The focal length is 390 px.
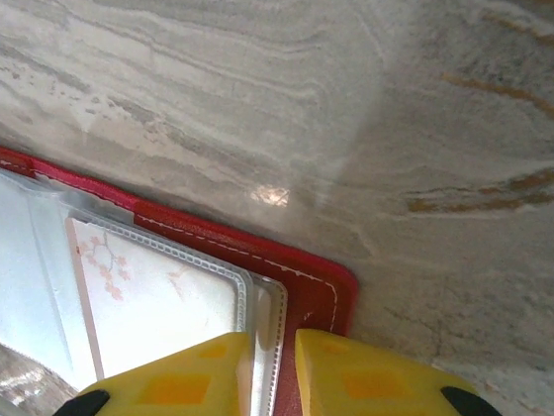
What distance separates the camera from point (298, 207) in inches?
3.16

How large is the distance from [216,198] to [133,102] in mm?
29

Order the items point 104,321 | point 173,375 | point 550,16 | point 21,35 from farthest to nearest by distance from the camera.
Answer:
point 104,321
point 21,35
point 173,375
point 550,16

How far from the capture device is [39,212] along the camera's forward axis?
11.3cm

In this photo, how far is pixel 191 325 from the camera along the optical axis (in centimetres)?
10.1

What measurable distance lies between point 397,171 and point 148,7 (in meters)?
0.058

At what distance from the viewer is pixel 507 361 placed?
0.243 ft

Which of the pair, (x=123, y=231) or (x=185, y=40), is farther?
(x=123, y=231)

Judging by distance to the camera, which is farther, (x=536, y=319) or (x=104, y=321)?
(x=104, y=321)

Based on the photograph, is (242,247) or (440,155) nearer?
(440,155)

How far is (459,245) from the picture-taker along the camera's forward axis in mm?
68

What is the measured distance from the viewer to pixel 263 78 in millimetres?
71

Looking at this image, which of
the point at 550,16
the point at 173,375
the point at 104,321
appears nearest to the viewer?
the point at 550,16

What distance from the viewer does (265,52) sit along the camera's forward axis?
0.226ft

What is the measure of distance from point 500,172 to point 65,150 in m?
0.106

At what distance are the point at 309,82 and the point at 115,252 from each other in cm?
6.9

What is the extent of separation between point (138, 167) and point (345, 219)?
5.4 cm

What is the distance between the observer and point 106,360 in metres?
0.133

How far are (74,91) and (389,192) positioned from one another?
0.080m

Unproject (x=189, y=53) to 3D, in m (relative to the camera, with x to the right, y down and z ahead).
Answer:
(-0.017, -0.031, 0.076)

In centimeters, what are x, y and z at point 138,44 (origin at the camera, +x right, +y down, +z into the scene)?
(-2.9, -3.5, 8.0)

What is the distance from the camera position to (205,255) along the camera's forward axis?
92mm

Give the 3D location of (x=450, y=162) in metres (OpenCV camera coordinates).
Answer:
(0.028, -0.007, 0.063)
